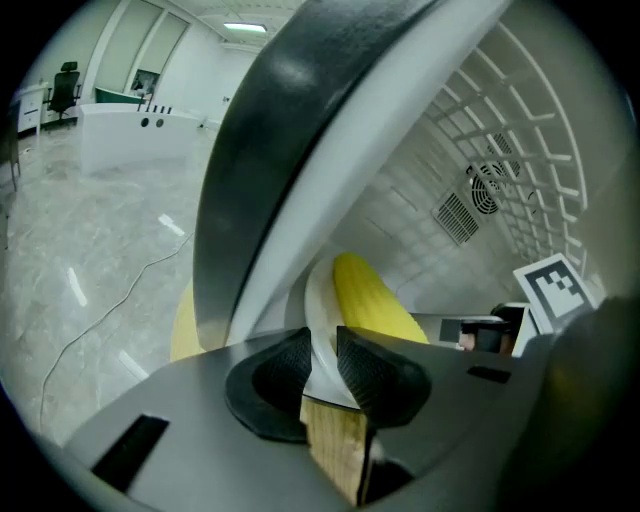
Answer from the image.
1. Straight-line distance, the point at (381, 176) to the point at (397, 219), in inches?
Approx. 2.8 inches
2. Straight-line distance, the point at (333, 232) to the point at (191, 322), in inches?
Approx. 8.7 inches
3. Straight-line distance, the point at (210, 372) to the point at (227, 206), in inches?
Approx. 2.3 inches
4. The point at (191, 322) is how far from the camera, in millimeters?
Approx. 113 millimeters
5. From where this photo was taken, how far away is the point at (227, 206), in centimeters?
Approx. 3.0 centimeters
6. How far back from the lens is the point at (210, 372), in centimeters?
Approx. 4.0 centimeters
